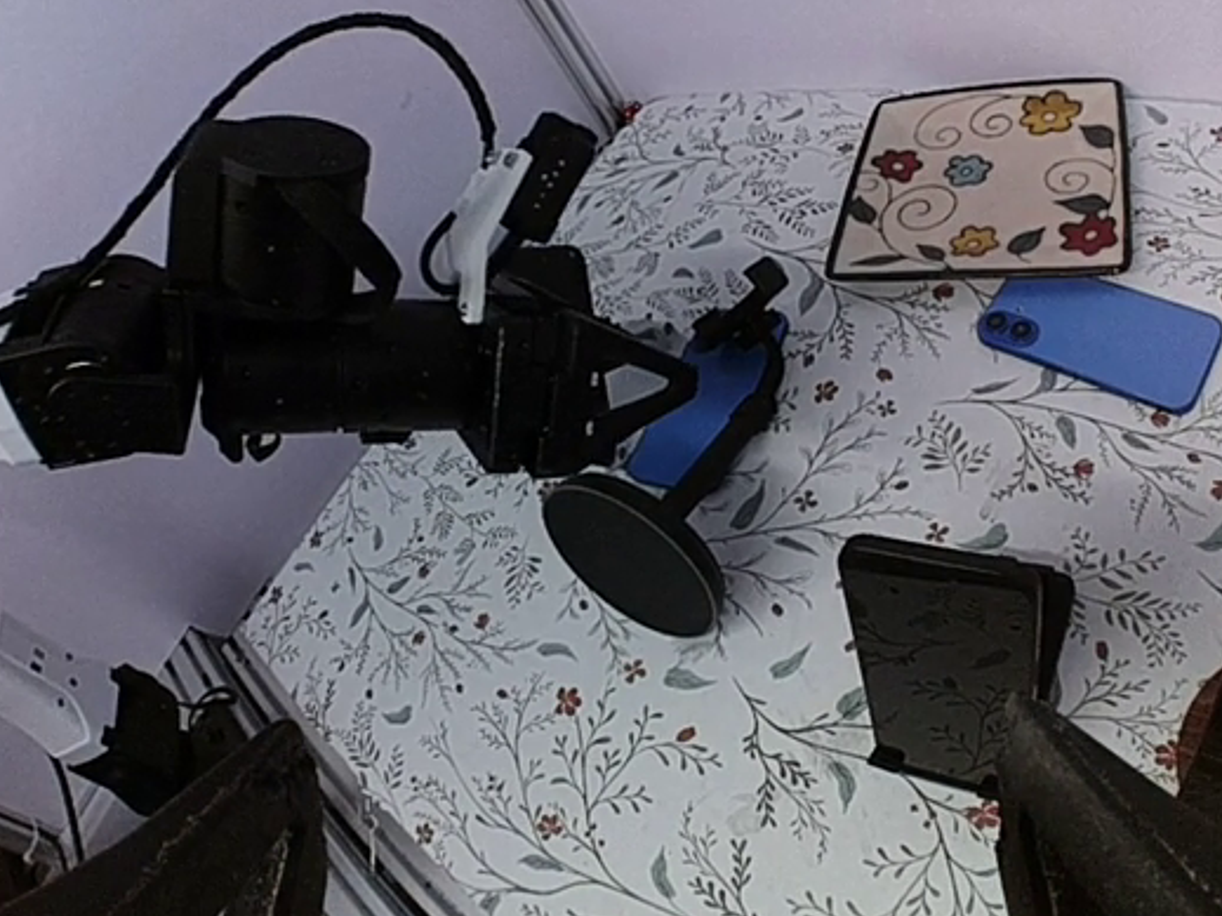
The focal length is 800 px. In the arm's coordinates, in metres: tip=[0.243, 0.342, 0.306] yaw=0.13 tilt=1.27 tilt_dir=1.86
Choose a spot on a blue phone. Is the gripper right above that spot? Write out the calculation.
Blue phone: pixel (1145, 349)
Spot straight below the gripper: (968, 899)
Gap right in the image ≈ 0.170 m
Gap up in the image ≈ 0.253 m
Image right, in the arm's axes = (cos(yaw), sin(yaw)) = (cos(0.13), sin(0.13)) = (0.992, 0.130)
Image up, in the arm's axes = (-sin(yaw), cos(yaw)) = (-0.130, 0.992)
Move = gap right · image right + gap up · image up = 0.170 · (0.992, 0.130) + 0.253 · (-0.130, 0.992) = (0.136, 0.273) m
New position = tip + move = (0.243, 0.342) + (0.136, 0.273) = (0.379, 0.615) m
Distance to move = √(0.136² + 0.273²) = 0.305 m
Lined up (within 0.02 m)? 0.305 ≥ 0.02, so no
